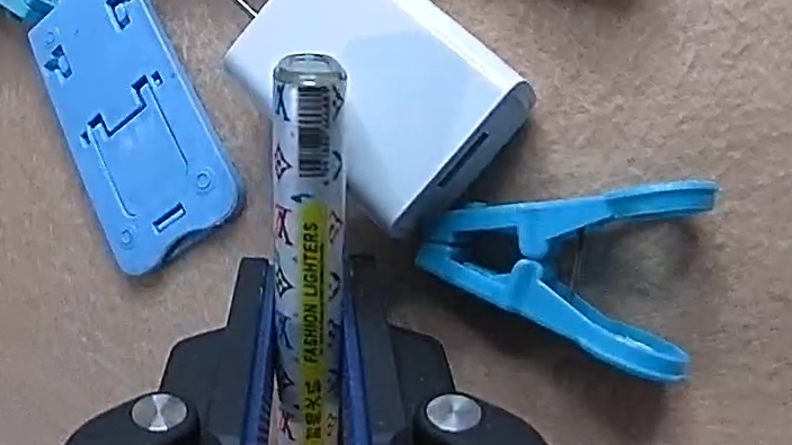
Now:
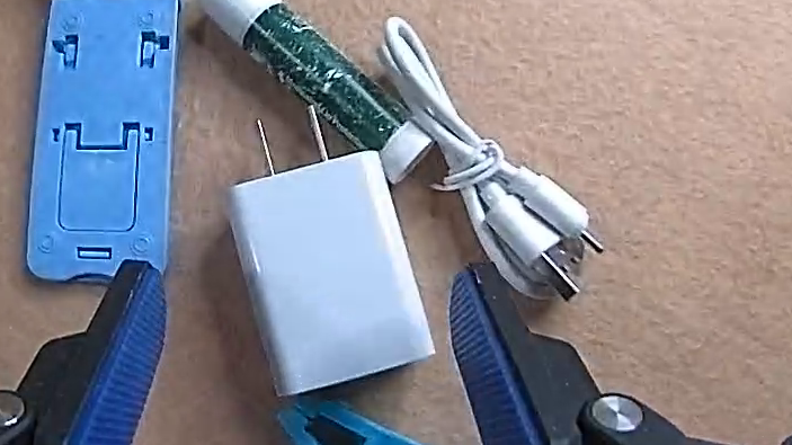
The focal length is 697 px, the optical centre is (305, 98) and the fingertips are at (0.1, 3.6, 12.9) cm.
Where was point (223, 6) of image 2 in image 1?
out of view
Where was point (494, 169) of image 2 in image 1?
out of view
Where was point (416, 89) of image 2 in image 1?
out of view
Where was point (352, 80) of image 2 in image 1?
out of view
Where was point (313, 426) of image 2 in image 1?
[459, 250]
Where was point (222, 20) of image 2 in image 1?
out of view
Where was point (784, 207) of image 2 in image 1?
out of view
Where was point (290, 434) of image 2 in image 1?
[441, 274]
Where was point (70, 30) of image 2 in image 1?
[53, 46]
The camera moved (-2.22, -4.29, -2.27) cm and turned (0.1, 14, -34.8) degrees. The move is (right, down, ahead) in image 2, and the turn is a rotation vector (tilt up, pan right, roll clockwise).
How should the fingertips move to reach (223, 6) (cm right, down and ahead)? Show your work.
Same point in image 1: out of view, so can't triangulate
Depth by eye ≈ 17.5 cm
Right of the camera = (x - centre x) * depth / focal length = (223 - 305) * 17.5 / 697 = -2.1 cm
Down from the camera = (y - centre y) * depth / focal length = (6 - 98) * 17.5 / 697 = -2.3 cm
Offset = (right, down, depth) - fingertips = (-2.1, -2.3, 17.5) - (0.1, 3.6, 12.9) = (-2.2, -5.9, 4.6) cm
Would closing now pinch that exact spot? no
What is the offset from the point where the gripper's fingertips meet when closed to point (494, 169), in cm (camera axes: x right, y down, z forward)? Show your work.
Same point in image 1: out of view, so can't triangulate
Depth by eye ≈ 15.4 cm
Right of the camera = (x - centre x) * depth / focal length = (494 - 305) * 15.4 / 697 = 4.2 cm
Down from the camera = (y - centre y) * depth / focal length = (169 - 98) * 15.4 / 697 = 1.6 cm
Offset = (right, down, depth) - fingertips = (4.2, 1.6, 15.4) - (0.1, 3.6, 12.9) = (4.1, -2.0, 2.5) cm
Would closing now pinch that exact spot? no
